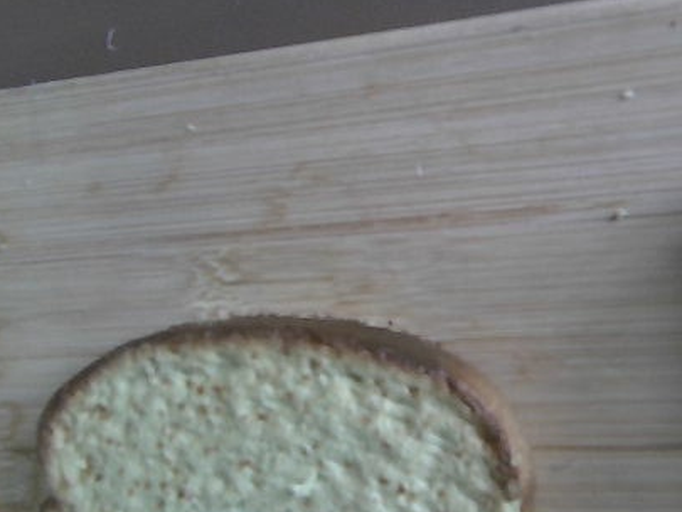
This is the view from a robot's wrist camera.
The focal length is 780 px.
Question: Depth to the spot at pixel column 231, row 4, please.
Answer: about 0.185 meters

Question: Compute the depth of the spot at pixel column 263, row 448 in camera coordinates.
Answer: about 0.155 meters

Question: Give me the range from the camera to the spot at pixel column 544, row 371.
Answer: about 0.153 meters

Question: What's the depth of the spot at pixel column 453, row 341 in this frame?
Answer: about 0.158 meters

